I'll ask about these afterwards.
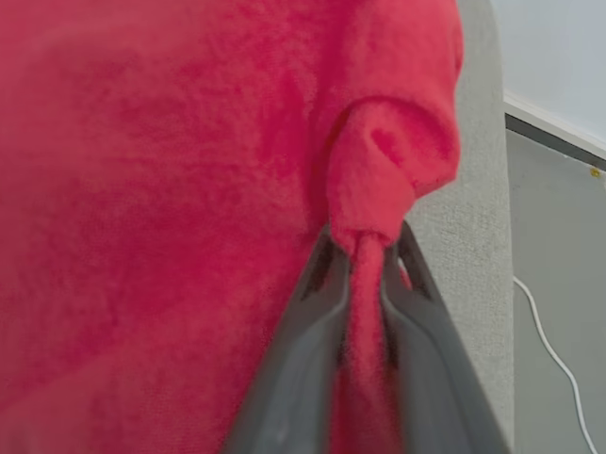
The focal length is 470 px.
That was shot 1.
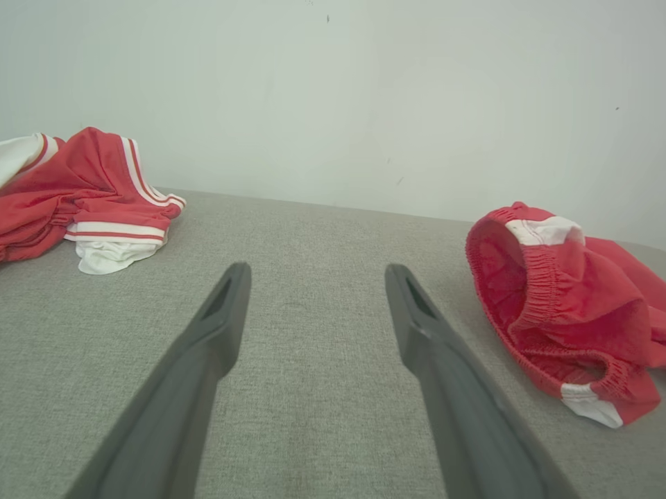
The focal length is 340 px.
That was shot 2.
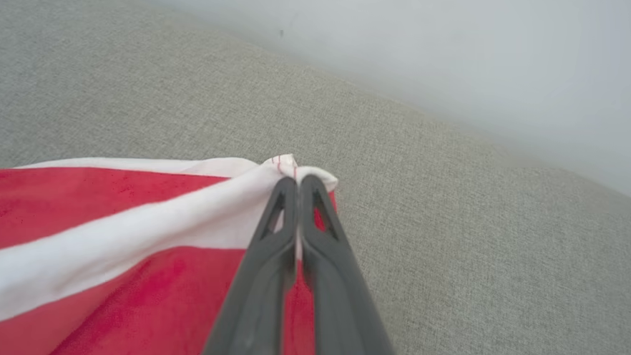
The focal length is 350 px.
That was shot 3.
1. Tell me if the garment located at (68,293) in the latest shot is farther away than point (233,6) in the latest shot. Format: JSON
{"result": false}
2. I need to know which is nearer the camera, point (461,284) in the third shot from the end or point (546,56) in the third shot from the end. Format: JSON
{"result": "point (461,284) in the third shot from the end"}
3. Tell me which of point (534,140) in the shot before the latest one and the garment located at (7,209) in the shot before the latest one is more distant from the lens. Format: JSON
{"result": "point (534,140) in the shot before the latest one"}
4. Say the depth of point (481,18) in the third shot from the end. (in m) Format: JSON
{"result_m": 0.328}
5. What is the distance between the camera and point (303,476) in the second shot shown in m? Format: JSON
{"result_m": 0.170}
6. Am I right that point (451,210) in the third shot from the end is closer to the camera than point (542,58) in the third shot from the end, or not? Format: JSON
{"result": true}
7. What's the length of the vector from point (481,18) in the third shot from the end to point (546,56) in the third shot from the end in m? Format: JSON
{"result_m": 0.320}
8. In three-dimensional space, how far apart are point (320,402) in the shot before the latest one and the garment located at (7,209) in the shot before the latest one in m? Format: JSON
{"result_m": 0.306}
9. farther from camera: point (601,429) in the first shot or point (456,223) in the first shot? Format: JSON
{"result": "point (601,429) in the first shot"}
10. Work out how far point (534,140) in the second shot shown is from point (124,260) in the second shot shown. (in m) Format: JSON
{"result_m": 0.714}
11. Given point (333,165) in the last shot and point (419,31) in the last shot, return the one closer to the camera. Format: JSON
{"result": "point (333,165) in the last shot"}
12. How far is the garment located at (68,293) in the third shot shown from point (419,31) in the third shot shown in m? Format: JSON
{"result_m": 0.414}
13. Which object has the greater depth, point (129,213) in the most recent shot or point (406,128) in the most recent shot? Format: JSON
{"result": "point (406,128) in the most recent shot"}
